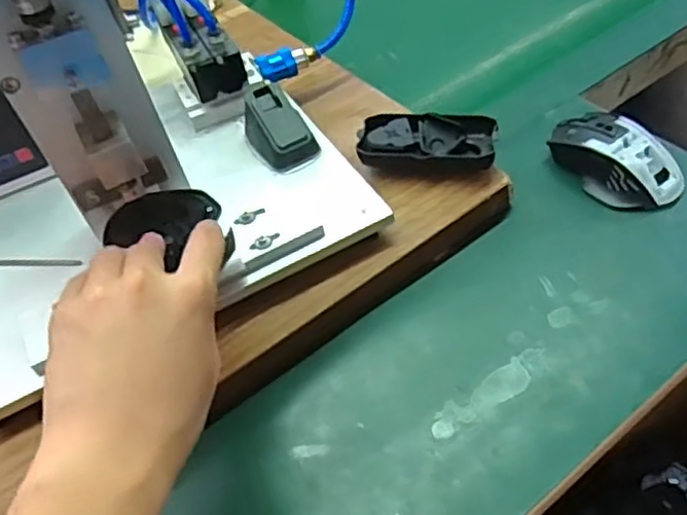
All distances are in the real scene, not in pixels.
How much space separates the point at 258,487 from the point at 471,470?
0.133 m

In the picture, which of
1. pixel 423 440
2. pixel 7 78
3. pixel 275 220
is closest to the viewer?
pixel 7 78

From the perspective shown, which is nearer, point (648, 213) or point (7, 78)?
point (7, 78)

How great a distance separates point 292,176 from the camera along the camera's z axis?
0.523 m

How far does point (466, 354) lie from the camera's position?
17.88 inches

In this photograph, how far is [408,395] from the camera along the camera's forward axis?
44.2 cm

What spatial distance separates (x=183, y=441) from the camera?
322 millimetres

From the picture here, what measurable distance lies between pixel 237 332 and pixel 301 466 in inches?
3.89

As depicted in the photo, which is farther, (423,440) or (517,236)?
(517,236)

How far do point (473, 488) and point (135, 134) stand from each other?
11.87 inches

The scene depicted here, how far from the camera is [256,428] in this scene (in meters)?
0.452

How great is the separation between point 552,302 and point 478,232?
84 millimetres

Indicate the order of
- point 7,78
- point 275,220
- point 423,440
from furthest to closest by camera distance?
point 275,220, point 423,440, point 7,78

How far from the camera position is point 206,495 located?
431 mm

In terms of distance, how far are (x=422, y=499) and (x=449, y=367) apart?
89 mm

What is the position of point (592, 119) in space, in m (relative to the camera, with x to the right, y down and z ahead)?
(0.210, -0.116, 0.550)

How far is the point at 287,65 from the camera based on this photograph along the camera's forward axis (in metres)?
0.600

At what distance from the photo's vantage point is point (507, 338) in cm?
45.7

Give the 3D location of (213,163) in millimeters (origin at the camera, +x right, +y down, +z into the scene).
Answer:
(-103, -75, 552)

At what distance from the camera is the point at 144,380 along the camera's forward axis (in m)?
0.310

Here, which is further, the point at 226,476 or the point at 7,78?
the point at 226,476

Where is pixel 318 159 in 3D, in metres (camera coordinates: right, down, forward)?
(-0.019, -0.077, 0.534)

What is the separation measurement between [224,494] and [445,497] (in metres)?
0.139
